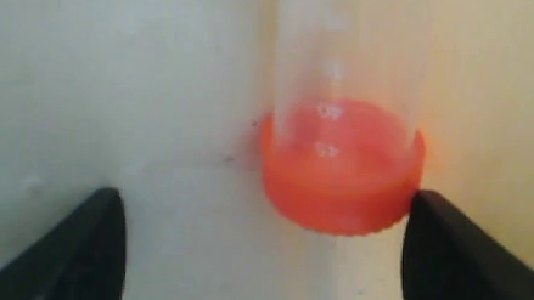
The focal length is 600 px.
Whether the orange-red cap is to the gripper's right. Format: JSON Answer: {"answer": true}
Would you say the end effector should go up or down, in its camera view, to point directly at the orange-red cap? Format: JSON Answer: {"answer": "up"}
